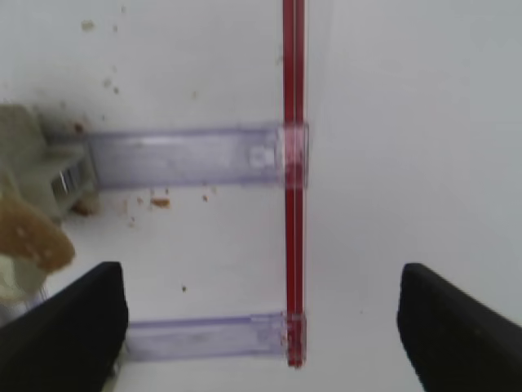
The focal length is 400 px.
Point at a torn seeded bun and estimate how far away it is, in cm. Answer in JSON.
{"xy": [31, 238], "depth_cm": 14.9}
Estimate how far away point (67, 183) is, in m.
0.19
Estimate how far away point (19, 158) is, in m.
0.17
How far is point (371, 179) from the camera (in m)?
0.23
